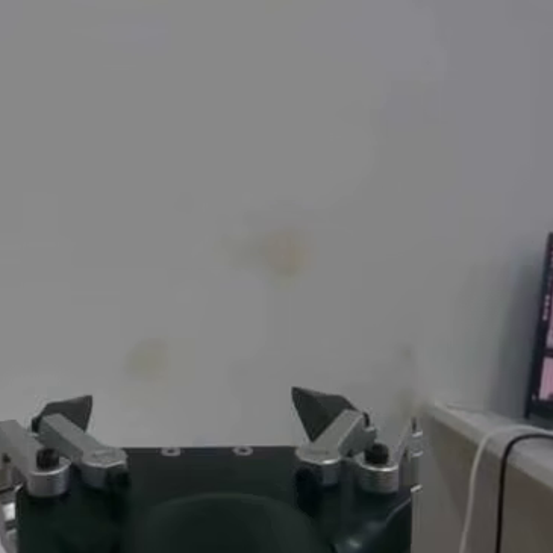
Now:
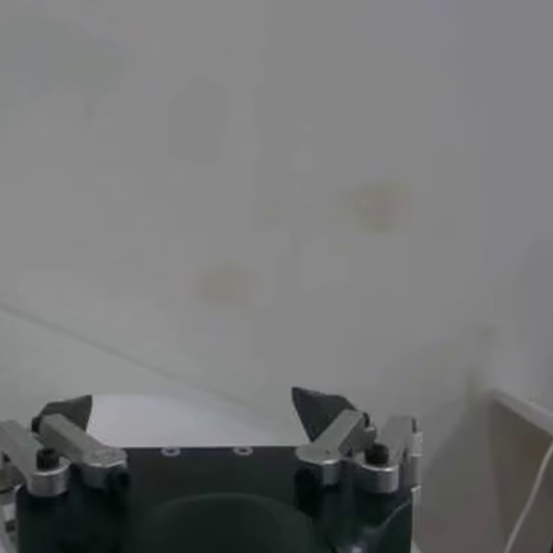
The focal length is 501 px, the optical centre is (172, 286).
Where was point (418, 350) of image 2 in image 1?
[348, 381]
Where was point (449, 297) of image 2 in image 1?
[364, 326]
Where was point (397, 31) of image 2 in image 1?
[262, 94]
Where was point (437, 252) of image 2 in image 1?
[343, 286]
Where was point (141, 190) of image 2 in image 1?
[54, 279]
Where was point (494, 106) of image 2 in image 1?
[363, 146]
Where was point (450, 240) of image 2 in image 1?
[353, 272]
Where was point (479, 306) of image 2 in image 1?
[394, 329]
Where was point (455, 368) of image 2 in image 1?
[386, 391]
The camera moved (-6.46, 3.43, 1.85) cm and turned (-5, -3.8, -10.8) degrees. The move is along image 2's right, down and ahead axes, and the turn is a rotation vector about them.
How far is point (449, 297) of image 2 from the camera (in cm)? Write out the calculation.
Same point in image 1: (364, 326)
Lens distortion: small
With the camera's turn undone = (364, 326) rotated by (5, 3.8, 10.8) degrees = (394, 322)
Parallax in x = 394 − 449 = -55 px
Pixels from centre = 394 − 172 = 222 px
Depth = (focal length × move right − pixels from centre × move ahead) ÷ parallax = (501 × (-6.46) − 222 × 1.85) ÷ (-55) = (-3236.46 − 410.7) ÷ (-55) = -3647.16 ÷ (-55) = 66.3 cm
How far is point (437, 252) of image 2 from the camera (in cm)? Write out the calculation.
Same point in image 1: (343, 286)
Lens distortion: small
With the camera's turn undone = (343, 286) rotated by (5, 3.8, 10.8) degrees = (382, 278)
Parallax in x = 382 − 437 = -55 px
Pixels from centre = 382 − 172 = 210 px
Depth = (focal length × move right − pixels from centre × move ahead) ÷ parallax = (501 × (-6.46) − 210 × 1.85) ÷ (-55) = (-3236.46 − 388.5) ÷ (-55) = -3624.96 ÷ (-55) = 65.9 cm
